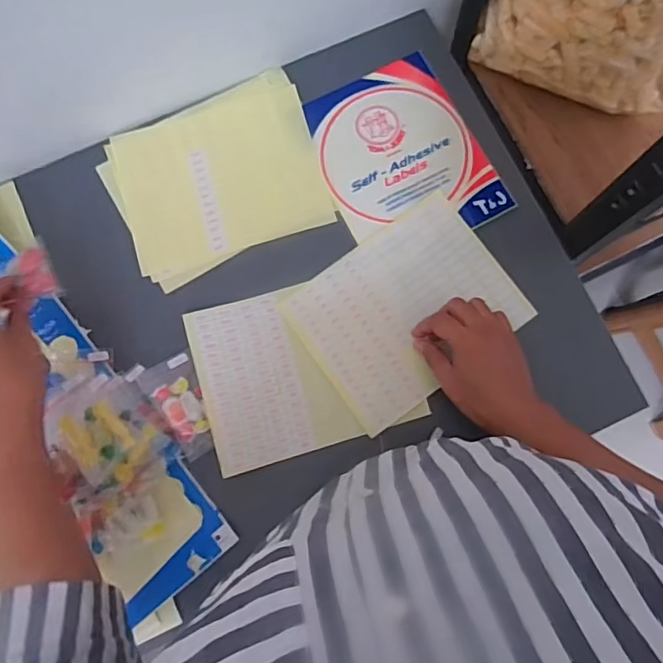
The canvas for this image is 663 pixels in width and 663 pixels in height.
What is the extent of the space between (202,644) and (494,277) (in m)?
0.401

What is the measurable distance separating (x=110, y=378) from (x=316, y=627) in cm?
35.5

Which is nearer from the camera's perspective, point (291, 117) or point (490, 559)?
point (490, 559)

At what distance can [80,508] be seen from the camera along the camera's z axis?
0.478 metres

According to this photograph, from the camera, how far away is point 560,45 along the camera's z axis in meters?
0.487

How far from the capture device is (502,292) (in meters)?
0.511

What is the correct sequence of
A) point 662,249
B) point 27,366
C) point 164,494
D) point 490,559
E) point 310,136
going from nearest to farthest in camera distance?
point 490,559, point 27,366, point 164,494, point 310,136, point 662,249

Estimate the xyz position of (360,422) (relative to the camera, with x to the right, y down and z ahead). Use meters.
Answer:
(0.029, 0.088, 0.506)

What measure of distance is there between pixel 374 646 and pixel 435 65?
1.820ft

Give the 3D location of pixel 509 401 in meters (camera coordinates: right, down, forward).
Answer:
(0.155, 0.060, 0.449)

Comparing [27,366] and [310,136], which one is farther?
[310,136]

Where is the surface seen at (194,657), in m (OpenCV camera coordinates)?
(-0.059, 0.141, 0.234)

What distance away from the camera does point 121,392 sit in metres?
0.510

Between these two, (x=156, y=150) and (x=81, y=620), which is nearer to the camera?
(x=81, y=620)

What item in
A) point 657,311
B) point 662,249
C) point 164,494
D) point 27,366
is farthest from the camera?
point 662,249

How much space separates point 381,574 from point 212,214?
414mm

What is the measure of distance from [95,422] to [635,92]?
0.626 metres

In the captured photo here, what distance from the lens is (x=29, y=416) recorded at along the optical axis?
39.6cm

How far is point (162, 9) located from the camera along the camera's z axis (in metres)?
0.546

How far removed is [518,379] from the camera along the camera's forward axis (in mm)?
455

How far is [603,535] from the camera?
0.234 m

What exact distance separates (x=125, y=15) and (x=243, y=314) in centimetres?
33.2

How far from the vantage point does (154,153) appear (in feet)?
1.846
